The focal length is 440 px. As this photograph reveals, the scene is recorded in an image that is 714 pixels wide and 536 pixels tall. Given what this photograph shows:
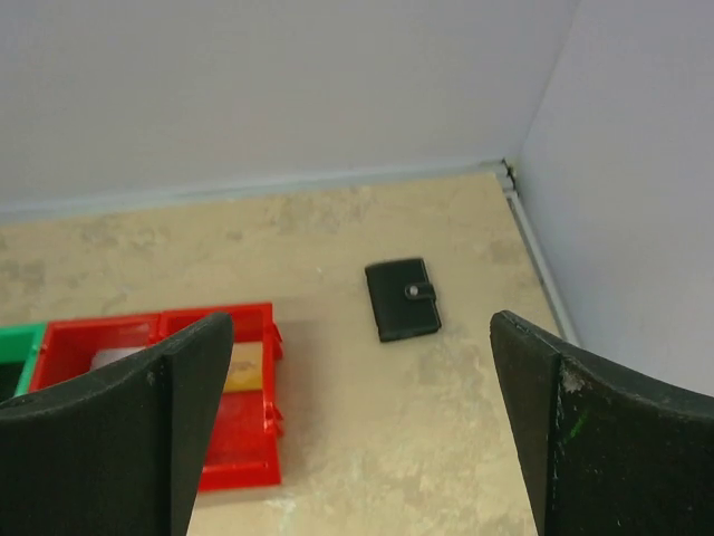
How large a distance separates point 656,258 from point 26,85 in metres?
0.69

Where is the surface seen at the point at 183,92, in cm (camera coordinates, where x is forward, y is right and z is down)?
(52.4, -21.8, -21.9)

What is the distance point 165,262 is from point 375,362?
1.046 ft

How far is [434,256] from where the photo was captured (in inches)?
23.73

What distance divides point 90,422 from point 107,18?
515mm

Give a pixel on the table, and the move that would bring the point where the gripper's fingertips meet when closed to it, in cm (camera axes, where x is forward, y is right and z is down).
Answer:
(446, 447), offset (32.4, 9.1, 17.2)

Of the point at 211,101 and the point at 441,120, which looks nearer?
the point at 211,101

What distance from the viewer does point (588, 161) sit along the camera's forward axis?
0.50 metres

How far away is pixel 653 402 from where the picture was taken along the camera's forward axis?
0.07m

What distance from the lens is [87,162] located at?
0.59 m

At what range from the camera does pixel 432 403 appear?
49.8 centimetres

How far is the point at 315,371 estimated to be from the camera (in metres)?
0.52

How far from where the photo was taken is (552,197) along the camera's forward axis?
0.59m

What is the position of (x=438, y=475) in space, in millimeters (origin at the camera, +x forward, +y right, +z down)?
(459, 79, 211)

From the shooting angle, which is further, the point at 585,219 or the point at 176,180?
the point at 176,180

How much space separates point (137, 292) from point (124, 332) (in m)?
0.12

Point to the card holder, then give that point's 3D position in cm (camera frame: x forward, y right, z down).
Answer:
(405, 297), at (54.5, 5.1, 2.9)

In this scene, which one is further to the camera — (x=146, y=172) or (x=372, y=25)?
(x=146, y=172)

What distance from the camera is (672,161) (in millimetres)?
377
